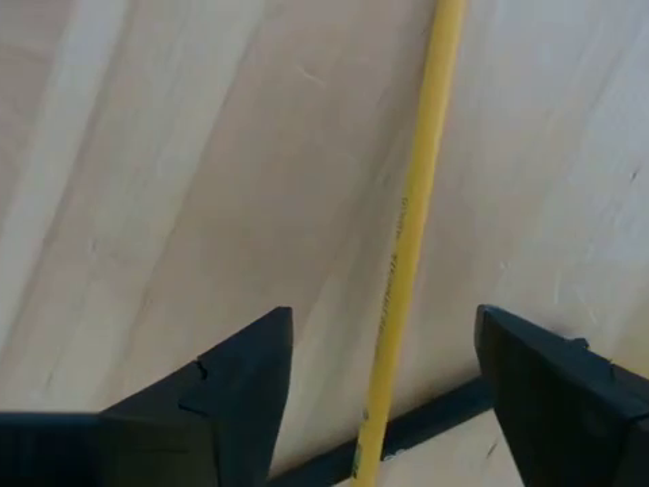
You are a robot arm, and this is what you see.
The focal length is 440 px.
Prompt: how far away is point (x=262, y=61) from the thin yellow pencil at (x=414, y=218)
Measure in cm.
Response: 5.9 cm

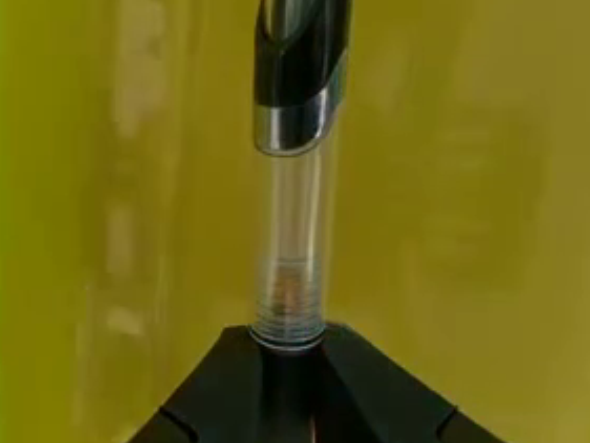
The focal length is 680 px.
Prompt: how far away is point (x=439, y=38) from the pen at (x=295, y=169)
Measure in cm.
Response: 4.3 cm

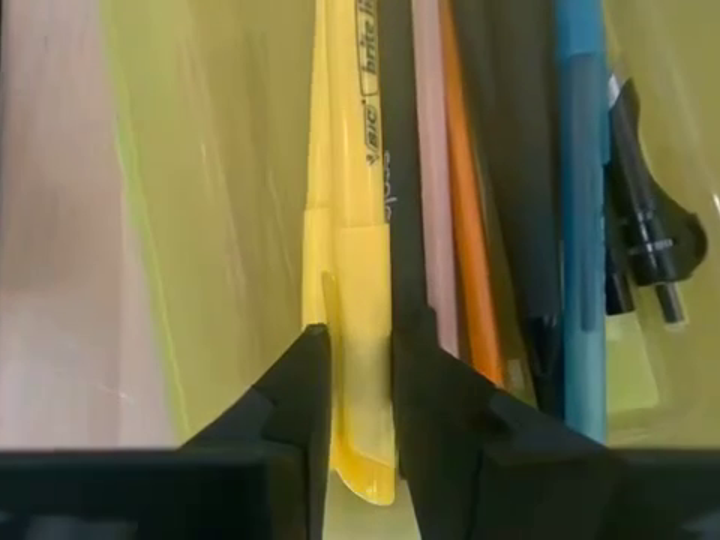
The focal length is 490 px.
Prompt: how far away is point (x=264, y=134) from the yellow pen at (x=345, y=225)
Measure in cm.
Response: 4.3 cm

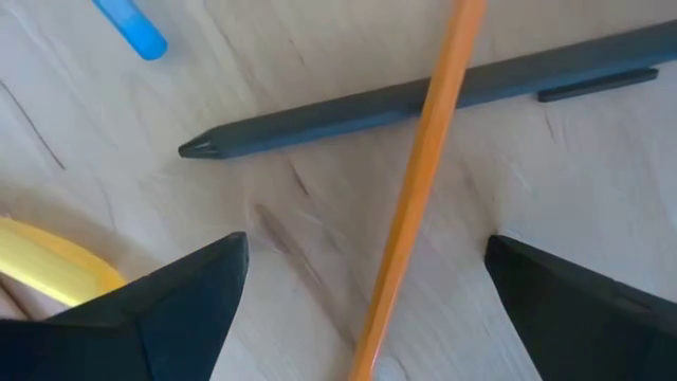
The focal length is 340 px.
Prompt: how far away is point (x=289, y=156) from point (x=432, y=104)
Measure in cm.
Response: 4.1 cm

